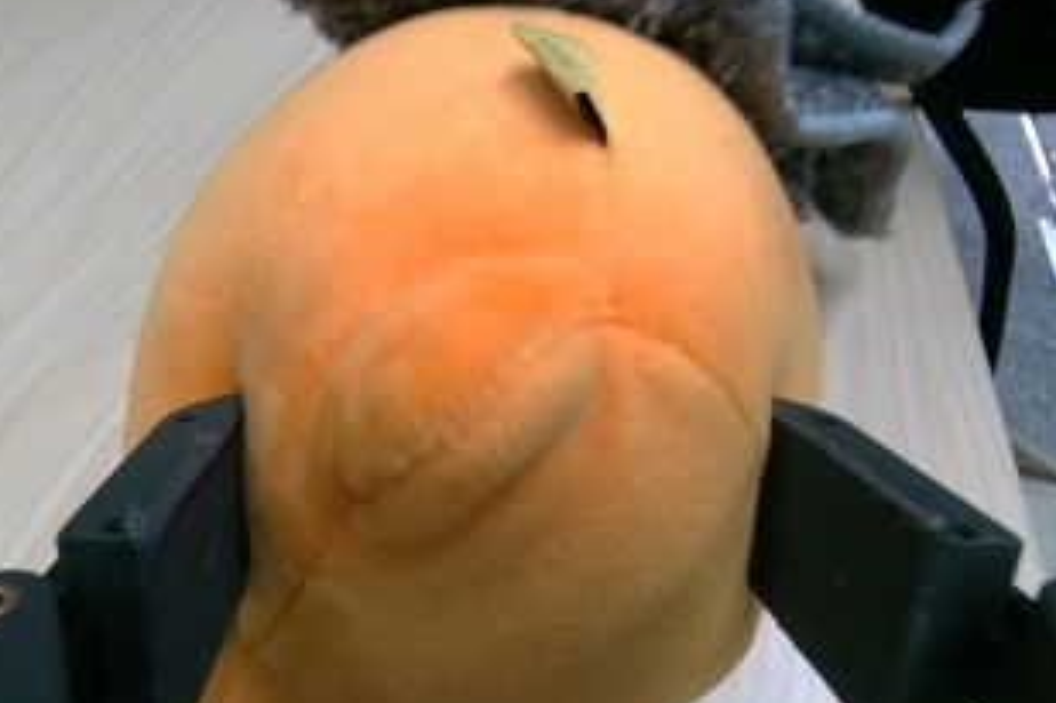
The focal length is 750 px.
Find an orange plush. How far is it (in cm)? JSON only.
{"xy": [495, 303], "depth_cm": 7.6}
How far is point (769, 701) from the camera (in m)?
0.143
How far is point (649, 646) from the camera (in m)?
0.082
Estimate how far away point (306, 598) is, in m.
0.083
